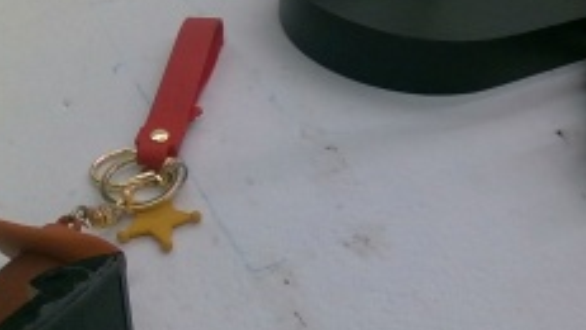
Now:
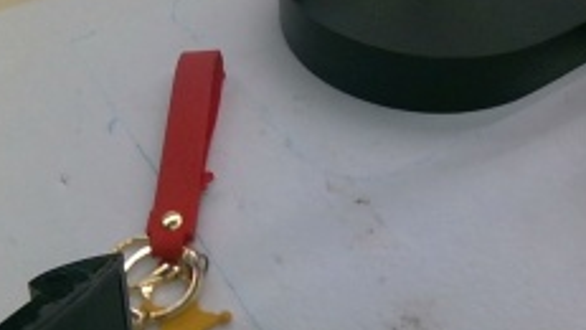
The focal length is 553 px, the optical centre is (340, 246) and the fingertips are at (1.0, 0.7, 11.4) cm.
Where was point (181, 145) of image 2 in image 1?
[176, 84]
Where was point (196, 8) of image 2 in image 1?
out of view
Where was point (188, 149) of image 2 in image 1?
[183, 87]
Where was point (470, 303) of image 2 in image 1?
[416, 232]
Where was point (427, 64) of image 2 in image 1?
[401, 43]
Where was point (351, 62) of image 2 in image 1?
[337, 40]
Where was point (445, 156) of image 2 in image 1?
[410, 124]
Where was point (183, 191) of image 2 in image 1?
[174, 117]
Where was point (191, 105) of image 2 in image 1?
[190, 56]
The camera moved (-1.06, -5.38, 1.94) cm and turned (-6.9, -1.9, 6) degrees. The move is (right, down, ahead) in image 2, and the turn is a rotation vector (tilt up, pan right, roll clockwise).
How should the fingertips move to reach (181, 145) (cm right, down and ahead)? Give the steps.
In image 1: (176, 84)
Lens distortion: small
Without the rotation = (176, 84) rotated by (6.9, 1.9, -6) degrees = (169, 29)
Disparity in y = 29 − 145 = -116 px
Pixels from centre = 29 − 246 = -217 px
Depth = (focal length × move down − pixels from centre × move ahead) ÷ disparity = (553 × (-5.38) − (-217) × 1.94) ÷ (-116) = (-2975.14 − (-420.98)) ÷ (-116) = -2554.16 ÷ (-116) = 22.0 cm
Right of the camera = (x − centre x) × depth ÷ focal length = (181 − 340) × 22.0 ÷ 553 = -6.3 cm
Down from the camera = (y − centre y) × depth ÷ focal length = (145 − 246) × 22.0 ÷ 553 = -4.0 cm
Offset = (right, down, depth) − fingertips = (-6.3, -4.0, 22.0) − (1.0, 0.7, 11.4) = (-7.3, -4.7, 10.6) cm
If I closed now, would that point be between the fingertips? no
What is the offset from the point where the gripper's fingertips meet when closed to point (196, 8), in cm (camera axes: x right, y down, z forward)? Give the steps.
In image 1: out of view, so can't triangulate
Estimated depth ≈ 28.8 cm
Right of the camera = (x − centre x) × depth ÷ focal length = (196 − 340) × 28.8 ÷ 553 = -7.5 cm
Down from the camera = (y − centre y) × depth ÷ focal length = (8 − 246) × 28.8 ÷ 553 = -12.4 cm
Offset = (right, down, depth) − fingertips = (-7.5, -12.4, 28.8) − (1.0, 0.7, 11.4) = (-8.5, -13.1, 17.4) cm
If I closed now, would that point be between the fingertips? no
